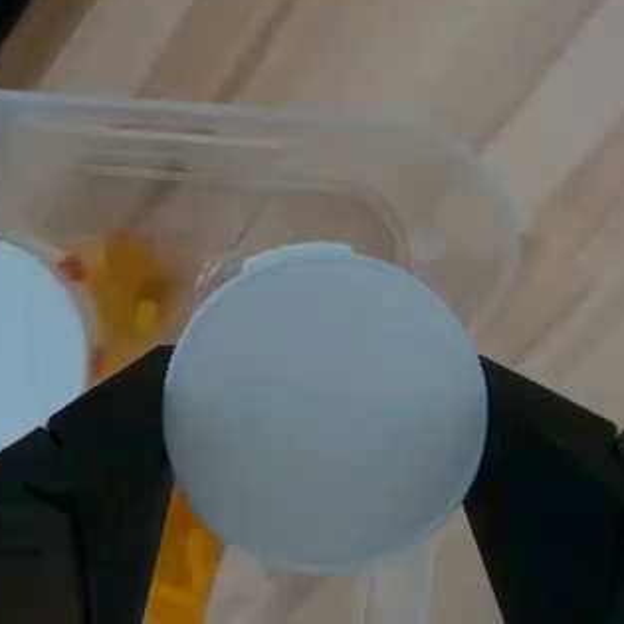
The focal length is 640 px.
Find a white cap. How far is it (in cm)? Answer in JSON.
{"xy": [327, 399], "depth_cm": 8.3}
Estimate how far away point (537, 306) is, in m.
0.180
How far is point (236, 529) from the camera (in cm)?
8.3
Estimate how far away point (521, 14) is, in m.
0.171
